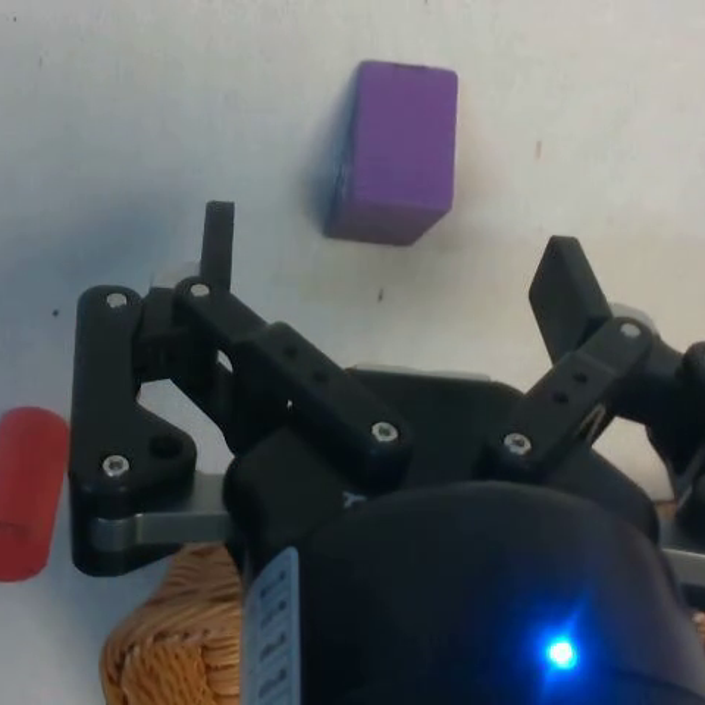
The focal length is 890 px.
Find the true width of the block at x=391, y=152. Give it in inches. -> 1.2 inches
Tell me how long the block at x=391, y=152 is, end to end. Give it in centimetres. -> 5.6 centimetres
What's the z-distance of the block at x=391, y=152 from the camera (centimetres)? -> 24.9 centimetres
